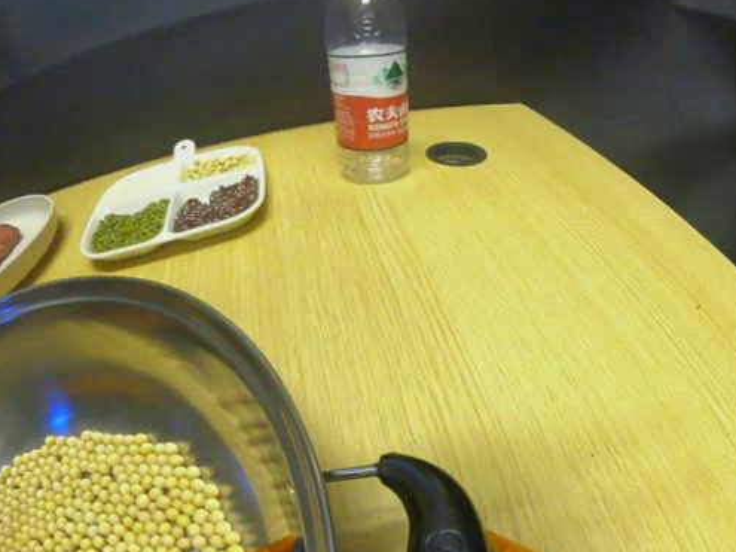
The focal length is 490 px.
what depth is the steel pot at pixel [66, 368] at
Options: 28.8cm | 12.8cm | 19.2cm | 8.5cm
19.2cm
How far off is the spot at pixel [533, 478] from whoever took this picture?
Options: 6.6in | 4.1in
6.6in
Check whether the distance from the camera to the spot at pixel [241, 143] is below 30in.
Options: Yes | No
Yes
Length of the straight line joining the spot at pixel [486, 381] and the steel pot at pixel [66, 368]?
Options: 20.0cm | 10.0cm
20.0cm
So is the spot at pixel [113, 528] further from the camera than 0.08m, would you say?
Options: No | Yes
Yes
